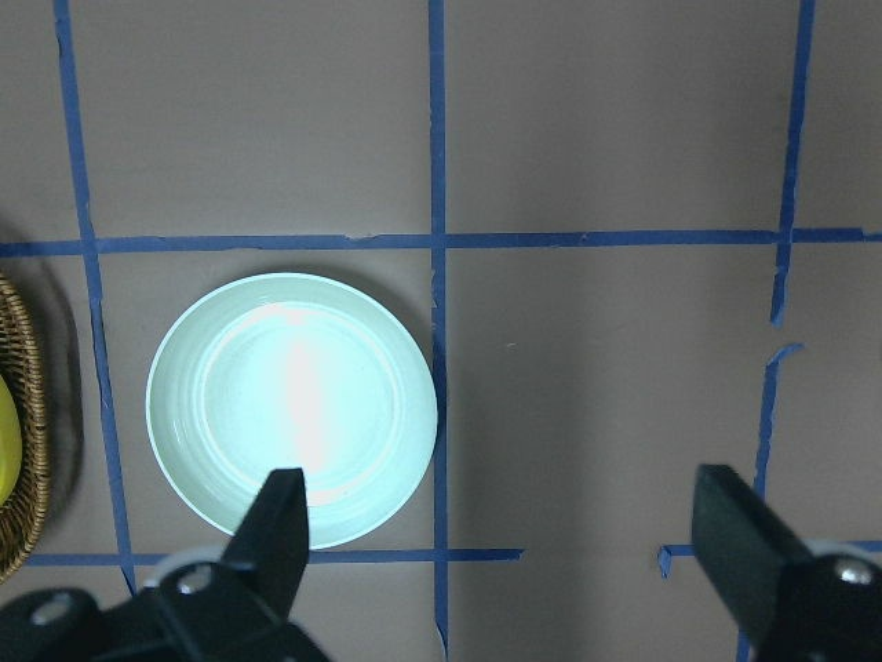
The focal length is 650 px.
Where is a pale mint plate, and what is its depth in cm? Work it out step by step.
Position in the image: (290, 407)
Edges: (148, 382), (435, 434)
Size in pixels = √((435 − 148)² + (434 − 382)²) = 292 px
Real size ≈ 19.8 cm
Distance = focal length × real size / size in pixels = 650 × 19.8 / 292 = 44.1 cm
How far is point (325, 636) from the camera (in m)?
0.501
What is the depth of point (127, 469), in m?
0.472
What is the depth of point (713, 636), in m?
0.505
